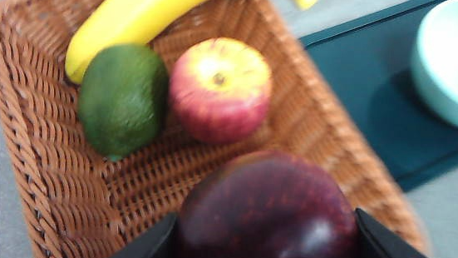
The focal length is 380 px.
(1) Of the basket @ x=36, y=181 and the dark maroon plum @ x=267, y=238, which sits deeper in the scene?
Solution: basket
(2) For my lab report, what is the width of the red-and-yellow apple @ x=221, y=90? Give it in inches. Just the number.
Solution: 2.6
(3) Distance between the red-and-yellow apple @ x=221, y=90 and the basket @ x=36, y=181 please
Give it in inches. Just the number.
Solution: 4.6
